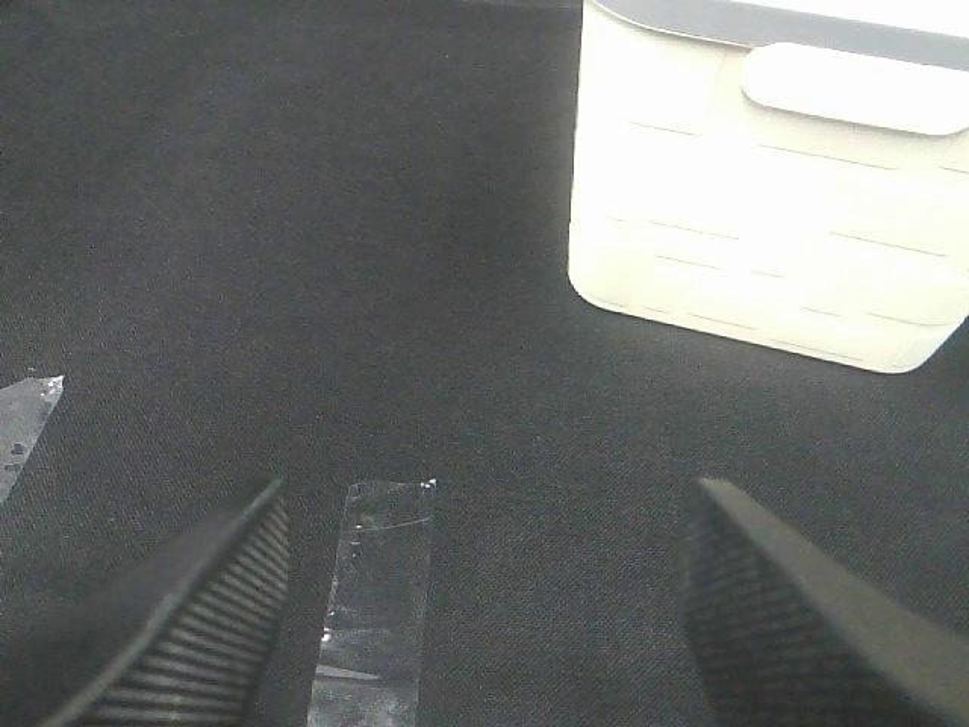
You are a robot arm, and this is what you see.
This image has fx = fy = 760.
Lining my fingers up with the white bin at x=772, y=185 takes a sideways move of 0.135 metres right.
Counting only the direction the gripper points, the white bin is ahead of the jaw tips by 0.242 metres.
To line the gripper up with the white bin in its own frame, it must move 0.014 metres up.
